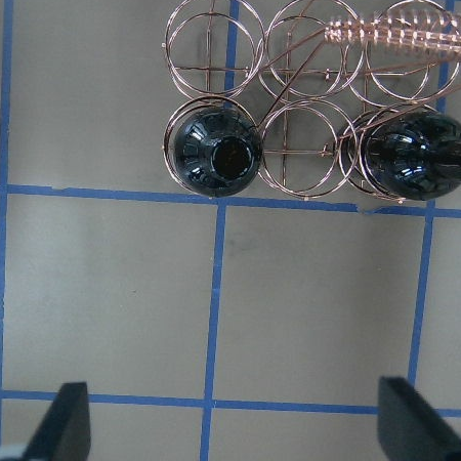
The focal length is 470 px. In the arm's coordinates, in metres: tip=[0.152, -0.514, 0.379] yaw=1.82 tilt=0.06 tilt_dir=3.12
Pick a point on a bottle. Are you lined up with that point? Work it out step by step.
Bottle: at (218, 151)
Where the gripper would land: (202, 254)
Gap right in the image ≈ 0.004 m
Gap up in the image ≈ 0.091 m
Image right, in the arm's axes = (cos(yaw), sin(yaw)) = (cos(1.82), sin(1.82)) = (-0.247, 0.969)
Image up, in the arm's axes = (-sin(yaw), cos(yaw)) = (-0.969, -0.247)
Move = gap right × image right + gap up × image up = 0.004 × (-0.247, 0.969) + 0.091 × (-0.969, -0.247) = (-0.089, -0.019) m
Target = tip + move = (0.152, -0.514) + (-0.089, -0.019) = (0.063, -0.533) m
Length of the move = √((-0.089)² + (-0.019)²) = 0.091 m
Lined up (within 0.02 m)? 0.091 ≥ 0.02, so no
